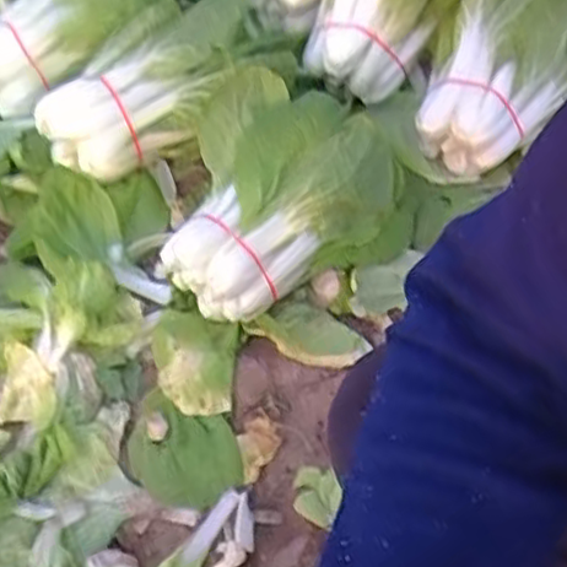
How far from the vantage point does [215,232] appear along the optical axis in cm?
79.7

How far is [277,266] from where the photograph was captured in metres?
0.806

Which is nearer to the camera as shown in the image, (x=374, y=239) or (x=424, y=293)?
(x=424, y=293)

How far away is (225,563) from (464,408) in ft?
1.411

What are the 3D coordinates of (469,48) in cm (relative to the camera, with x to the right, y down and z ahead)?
(20.6, -26.0, 90.4)

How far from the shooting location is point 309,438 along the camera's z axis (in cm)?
79.1

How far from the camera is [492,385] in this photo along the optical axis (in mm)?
342

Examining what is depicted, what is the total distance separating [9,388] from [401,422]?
57.2cm

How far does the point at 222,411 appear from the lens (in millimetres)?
791

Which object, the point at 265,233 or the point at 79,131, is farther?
the point at 79,131

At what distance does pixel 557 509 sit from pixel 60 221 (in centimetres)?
65.8

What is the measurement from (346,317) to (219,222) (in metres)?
0.161

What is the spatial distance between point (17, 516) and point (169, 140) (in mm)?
417

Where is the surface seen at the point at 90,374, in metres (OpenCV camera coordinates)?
(-0.190, 0.089, 0.831)

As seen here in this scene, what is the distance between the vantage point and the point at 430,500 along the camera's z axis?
1.041 ft

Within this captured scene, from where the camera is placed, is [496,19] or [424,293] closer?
[424,293]

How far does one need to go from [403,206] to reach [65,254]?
0.350 meters

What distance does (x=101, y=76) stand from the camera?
0.900 meters

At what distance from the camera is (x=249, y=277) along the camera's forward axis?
0.795 meters

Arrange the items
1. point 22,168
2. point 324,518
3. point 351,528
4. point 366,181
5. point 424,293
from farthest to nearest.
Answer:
1. point 22,168
2. point 366,181
3. point 324,518
4. point 424,293
5. point 351,528

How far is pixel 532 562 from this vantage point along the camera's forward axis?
0.308 m

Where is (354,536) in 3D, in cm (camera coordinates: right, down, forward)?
(2.8, 9.9, 33.0)

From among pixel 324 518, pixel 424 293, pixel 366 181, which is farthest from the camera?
pixel 366 181
